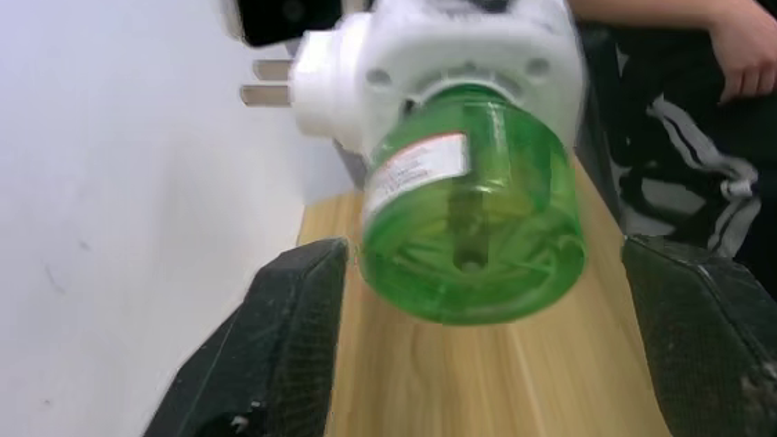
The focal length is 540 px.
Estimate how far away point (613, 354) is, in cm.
34.9
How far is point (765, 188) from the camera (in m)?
0.805
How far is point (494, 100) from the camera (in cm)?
12.1
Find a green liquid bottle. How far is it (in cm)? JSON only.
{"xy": [474, 241], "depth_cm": 10.9}
